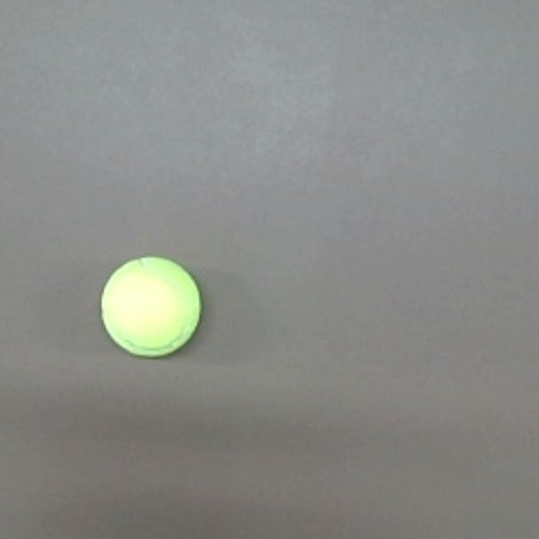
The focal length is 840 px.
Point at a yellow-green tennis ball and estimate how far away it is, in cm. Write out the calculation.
Position in the image: (150, 304)
Opposite edges: (102, 307), (200, 307)
Size in the image = 200 - 102 = 98 px
Physical size ≈ 6.5 cm
Distance = focal length * physical size / size in the image = 840 * 6.5 / 98 = 55.7 cm
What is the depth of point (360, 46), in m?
0.56
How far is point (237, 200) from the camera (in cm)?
58.3
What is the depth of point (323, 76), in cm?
56.9
